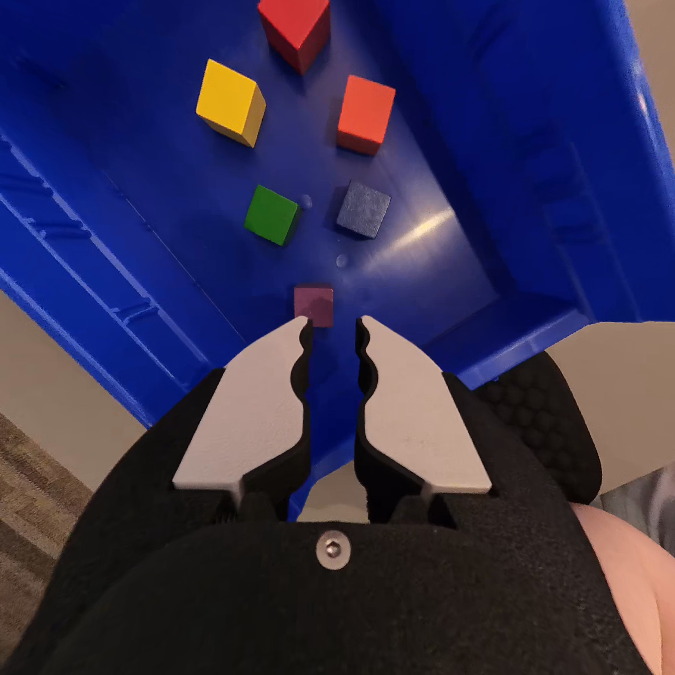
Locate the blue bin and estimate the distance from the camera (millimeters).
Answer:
(95, 298), 135 millimeters

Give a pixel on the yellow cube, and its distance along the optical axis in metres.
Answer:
(230, 101), 0.155 metres

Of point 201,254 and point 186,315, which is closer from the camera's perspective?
point 186,315

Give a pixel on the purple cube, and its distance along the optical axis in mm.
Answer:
(313, 305), 188 mm

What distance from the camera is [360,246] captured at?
20.2cm

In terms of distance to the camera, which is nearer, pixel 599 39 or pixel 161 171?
pixel 599 39

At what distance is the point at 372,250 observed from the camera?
203 mm

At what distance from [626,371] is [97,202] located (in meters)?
0.378

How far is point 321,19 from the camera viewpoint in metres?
0.148

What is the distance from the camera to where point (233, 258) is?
0.204 m

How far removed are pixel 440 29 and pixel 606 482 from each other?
35.4cm

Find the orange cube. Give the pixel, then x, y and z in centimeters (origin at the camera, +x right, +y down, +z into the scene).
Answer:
[365,113], at (1.4, -11.7, 15.7)

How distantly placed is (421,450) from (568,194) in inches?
5.43

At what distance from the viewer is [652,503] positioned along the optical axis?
35.3 cm

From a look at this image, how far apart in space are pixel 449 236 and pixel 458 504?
0.180 metres

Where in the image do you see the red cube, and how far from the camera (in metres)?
(294,23), 0.145 metres

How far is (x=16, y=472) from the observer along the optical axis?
3.704 ft

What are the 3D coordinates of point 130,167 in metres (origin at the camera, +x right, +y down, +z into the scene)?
(-0.128, -0.105, 0.186)

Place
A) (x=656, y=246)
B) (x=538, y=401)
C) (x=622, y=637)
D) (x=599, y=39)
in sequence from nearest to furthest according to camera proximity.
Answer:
(x=622, y=637)
(x=599, y=39)
(x=656, y=246)
(x=538, y=401)

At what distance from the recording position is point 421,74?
16.6 cm

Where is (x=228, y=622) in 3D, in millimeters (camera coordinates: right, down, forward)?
(-15, 39, 41)

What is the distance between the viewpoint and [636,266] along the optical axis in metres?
0.127
